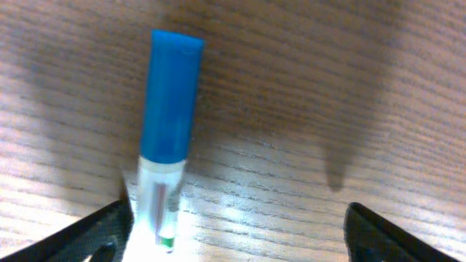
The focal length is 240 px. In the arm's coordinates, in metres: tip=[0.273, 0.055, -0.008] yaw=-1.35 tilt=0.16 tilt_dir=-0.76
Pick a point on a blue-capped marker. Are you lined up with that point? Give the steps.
Blue-capped marker: at (177, 48)
Going straight down, the gripper lands at: (230, 204)
Offset right in the picture ≈ -0.016 m
Offset up in the picture ≈ 0.064 m
Picture right, in the arm's axes = (cos(yaw), sin(yaw)) = (cos(-1.35), sin(-1.35)) = (0.219, -0.976)
Picture up, in the arm's axes = (-sin(yaw), cos(yaw)) = (0.976, 0.219)
Move = offset right · picture right + offset up · picture up = -0.016 · (0.219, -0.976) + 0.064 · (0.976, 0.219) = (0.059, 0.030) m
New position = tip + move = (0.273, 0.055) + (0.059, 0.030) = (0.332, 0.085) m
Distance to move = √(0.059² + 0.030²) = 0.066 m
Lined up (within 0.02 m)? 0.066 ≥ 0.02, so no
